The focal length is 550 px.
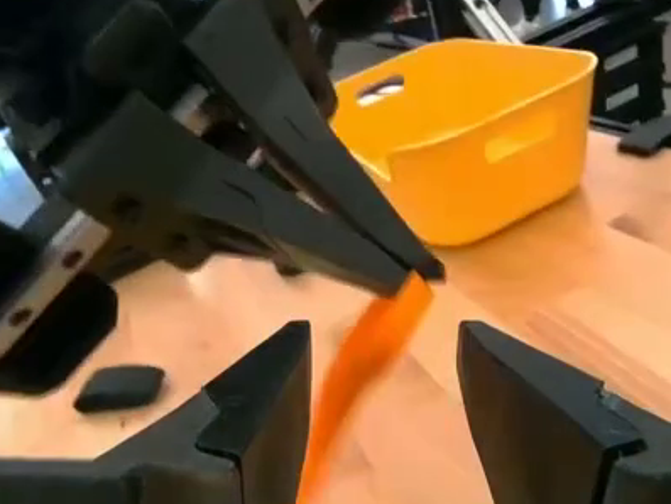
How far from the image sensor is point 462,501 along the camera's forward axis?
8.06 inches

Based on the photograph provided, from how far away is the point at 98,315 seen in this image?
16.9 centimetres

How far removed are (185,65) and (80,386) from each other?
28.8 centimetres

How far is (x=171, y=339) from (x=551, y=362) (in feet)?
1.050

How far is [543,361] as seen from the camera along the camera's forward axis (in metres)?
0.084

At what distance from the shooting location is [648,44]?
0.581 metres

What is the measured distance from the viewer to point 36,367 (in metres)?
0.157

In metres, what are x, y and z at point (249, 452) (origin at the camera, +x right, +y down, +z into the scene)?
(-0.010, 0.022, 0.060)

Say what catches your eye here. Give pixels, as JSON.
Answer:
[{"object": "hanging band", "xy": [362, 362]}]

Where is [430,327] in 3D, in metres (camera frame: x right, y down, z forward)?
(0.051, 0.040, 0.293)

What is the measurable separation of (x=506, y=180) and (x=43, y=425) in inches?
12.37

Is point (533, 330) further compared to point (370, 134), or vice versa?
point (370, 134)

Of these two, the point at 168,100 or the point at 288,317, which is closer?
the point at 168,100

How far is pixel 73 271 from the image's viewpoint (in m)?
0.143

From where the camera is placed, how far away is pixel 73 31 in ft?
0.444

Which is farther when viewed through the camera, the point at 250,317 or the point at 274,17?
the point at 250,317

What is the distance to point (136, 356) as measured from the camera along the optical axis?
36.3cm

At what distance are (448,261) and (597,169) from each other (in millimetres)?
128
